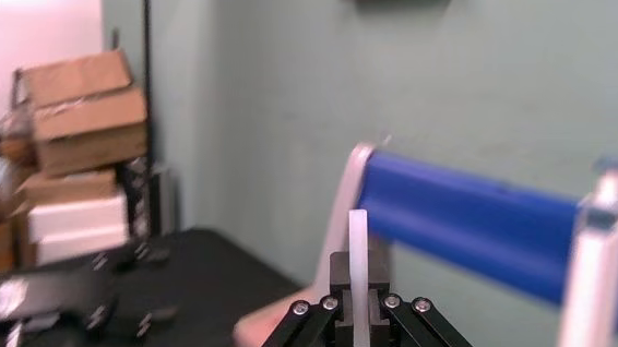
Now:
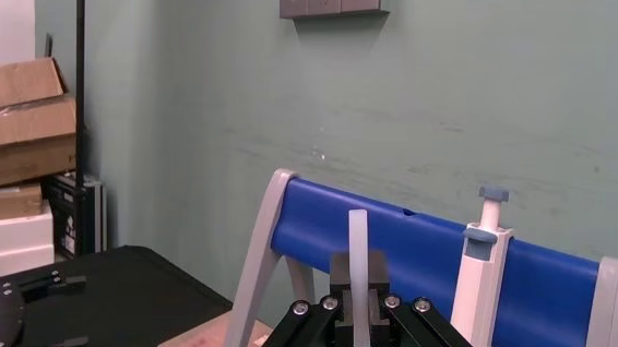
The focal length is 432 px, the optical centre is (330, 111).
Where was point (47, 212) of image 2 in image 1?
[121, 195]
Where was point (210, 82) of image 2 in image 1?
[270, 67]
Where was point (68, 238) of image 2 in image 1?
[139, 220]
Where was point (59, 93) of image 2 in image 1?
[127, 83]
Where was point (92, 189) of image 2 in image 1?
[158, 175]
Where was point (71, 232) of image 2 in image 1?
[142, 215]
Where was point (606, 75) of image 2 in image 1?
out of view
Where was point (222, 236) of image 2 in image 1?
[284, 219]
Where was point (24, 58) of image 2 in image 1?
[93, 51]
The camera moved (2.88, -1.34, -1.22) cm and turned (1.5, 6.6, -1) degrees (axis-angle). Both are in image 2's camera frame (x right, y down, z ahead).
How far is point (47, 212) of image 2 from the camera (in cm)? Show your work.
Match in image 1: (121, 195)
Lens distortion: small
Corrected for the turn = (121, 195) rotated by (-1.5, -6.6, 1) degrees = (53, 208)
Parallax in x = 53 - 47 = 6 px, too small to triangulate
Estimated depth ≈ 160.7 cm
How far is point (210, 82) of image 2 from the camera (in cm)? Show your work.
Match in image 1: (270, 67)
Lens distortion: small
Corrected for the turn = (270, 67) rotated by (-1.5, -6.6, 1) degrees = (219, 76)
Parallax in x = 219 - 210 = 9 px, too small to triangulate
Estimated depth ≈ 118.0 cm
